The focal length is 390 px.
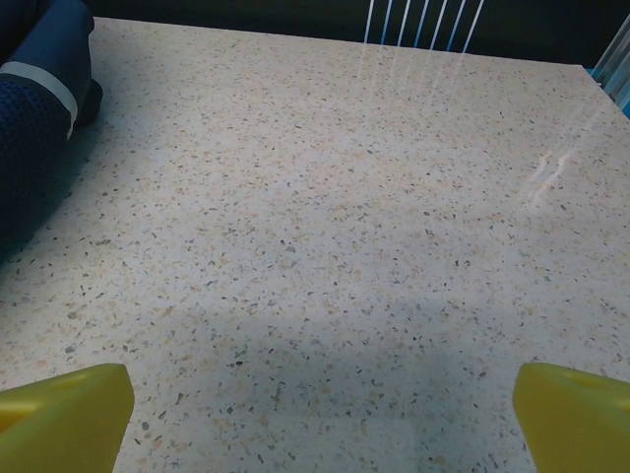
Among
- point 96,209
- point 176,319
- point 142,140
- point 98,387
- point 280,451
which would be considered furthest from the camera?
point 142,140

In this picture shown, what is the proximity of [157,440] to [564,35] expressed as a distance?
20.19 inches

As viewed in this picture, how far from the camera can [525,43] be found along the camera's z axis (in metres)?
0.417

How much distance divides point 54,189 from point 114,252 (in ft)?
0.217

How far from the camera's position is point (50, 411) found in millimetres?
68

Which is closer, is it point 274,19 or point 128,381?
point 128,381

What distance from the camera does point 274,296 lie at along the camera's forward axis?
19.4 cm

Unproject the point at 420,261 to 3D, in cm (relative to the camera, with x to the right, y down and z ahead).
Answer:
(5.9, 1.2, 21.7)

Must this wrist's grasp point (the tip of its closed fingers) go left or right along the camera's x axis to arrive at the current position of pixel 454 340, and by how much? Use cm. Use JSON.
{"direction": "right", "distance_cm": 6.6}

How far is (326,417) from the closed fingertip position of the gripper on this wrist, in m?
0.077

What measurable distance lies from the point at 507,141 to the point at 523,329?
17.1 cm

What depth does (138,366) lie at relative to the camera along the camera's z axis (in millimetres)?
166

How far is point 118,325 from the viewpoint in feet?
0.580

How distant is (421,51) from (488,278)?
0.282 meters

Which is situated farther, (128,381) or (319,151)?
(319,151)

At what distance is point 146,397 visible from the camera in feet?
0.518

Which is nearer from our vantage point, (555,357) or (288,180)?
(555,357)

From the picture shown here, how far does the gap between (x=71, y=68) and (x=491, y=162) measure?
275 mm

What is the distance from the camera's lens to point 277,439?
0.152 m

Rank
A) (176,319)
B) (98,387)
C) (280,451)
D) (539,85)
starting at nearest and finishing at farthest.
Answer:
1. (98,387)
2. (280,451)
3. (176,319)
4. (539,85)

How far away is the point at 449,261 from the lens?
0.219 m

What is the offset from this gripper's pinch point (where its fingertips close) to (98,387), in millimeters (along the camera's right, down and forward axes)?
(-48, -3, -11)

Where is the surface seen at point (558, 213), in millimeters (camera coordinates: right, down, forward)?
(161, -18, 253)

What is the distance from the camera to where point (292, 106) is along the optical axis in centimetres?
30.7

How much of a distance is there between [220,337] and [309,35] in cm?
36.0

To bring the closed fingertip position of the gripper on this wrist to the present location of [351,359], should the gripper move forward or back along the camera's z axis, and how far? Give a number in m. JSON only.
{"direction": "forward", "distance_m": 0.084}

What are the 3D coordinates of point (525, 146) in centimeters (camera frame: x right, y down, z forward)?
(16.5, -7.4, 30.2)
